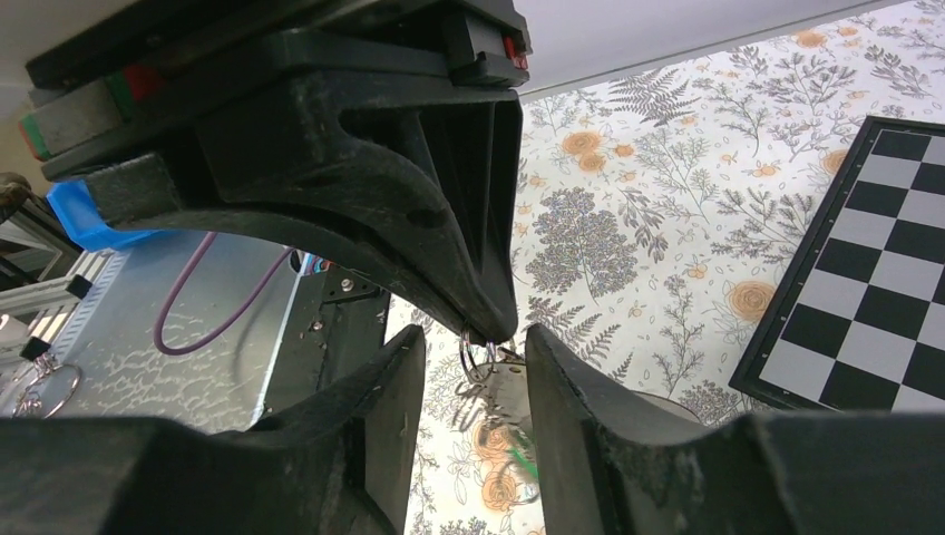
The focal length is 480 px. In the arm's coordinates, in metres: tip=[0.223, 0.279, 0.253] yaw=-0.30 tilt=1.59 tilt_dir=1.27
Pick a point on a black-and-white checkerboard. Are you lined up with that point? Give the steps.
Black-and-white checkerboard: pixel (845, 353)
Going straight down, the gripper lands at: (474, 332)
Gap right in the picture: about 0.194 m
Gap up in the picture: about 0.089 m, after correcting for the viewing angle (in raw pixels, the point is below the landing spot)
Picture right, in the arm's axes = (cos(yaw), sin(yaw)) = (cos(-0.30), sin(-0.30)) = (0.955, -0.296)
Picture up, in the arm's axes = (-sin(yaw), cos(yaw)) = (0.296, 0.955)
Move = gap right * picture right + gap up * picture up = 0.194 * (0.955, -0.296) + 0.089 * (0.296, 0.955) = (0.212, 0.028) m
Goal = tip + move = (0.223, 0.279) + (0.212, 0.028) = (0.435, 0.307) m
Distance to move = sqrt(0.212^2 + 0.028^2) = 0.214 m
Lined up (within 0.02 m)? 0.214 >= 0.02, so no
